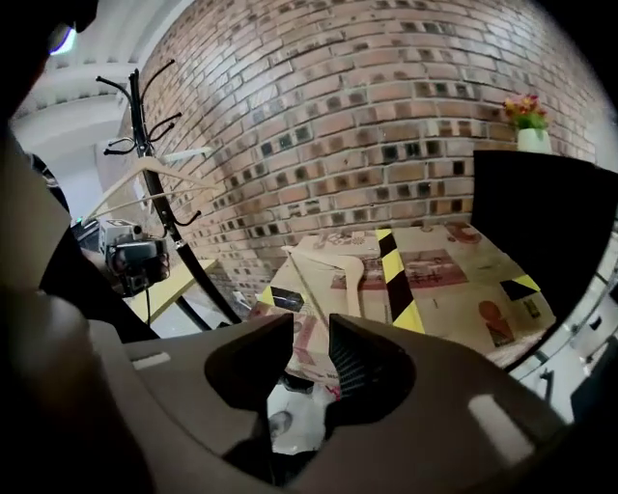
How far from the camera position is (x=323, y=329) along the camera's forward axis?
0.215 m

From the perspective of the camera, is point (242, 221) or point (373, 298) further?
point (242, 221)

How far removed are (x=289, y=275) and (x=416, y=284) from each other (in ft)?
0.953

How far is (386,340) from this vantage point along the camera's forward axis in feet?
0.203

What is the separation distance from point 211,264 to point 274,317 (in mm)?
973

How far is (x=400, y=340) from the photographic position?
0.060m

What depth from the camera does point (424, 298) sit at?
212mm

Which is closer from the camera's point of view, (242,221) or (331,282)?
(331,282)

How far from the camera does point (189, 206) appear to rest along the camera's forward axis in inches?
28.13

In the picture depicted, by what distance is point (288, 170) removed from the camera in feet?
1.519

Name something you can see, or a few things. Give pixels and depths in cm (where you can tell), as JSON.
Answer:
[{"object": "hanger", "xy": [354, 273]}, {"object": "black panel", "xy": [541, 212]}, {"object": "brick wall", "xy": [368, 125], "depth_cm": 33.0}, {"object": "flower pot", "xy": [528, 116]}]

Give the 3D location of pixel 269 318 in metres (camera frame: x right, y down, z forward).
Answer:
(-0.029, 0.052, 0.092)

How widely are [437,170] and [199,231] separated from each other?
1.192 meters

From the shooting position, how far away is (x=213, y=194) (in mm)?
611

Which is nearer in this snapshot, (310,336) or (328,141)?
(310,336)

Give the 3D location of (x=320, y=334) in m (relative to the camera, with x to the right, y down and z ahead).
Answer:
(0.012, 0.144, 0.209)

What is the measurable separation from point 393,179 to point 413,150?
0.349 feet

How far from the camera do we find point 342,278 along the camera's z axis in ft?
1.046
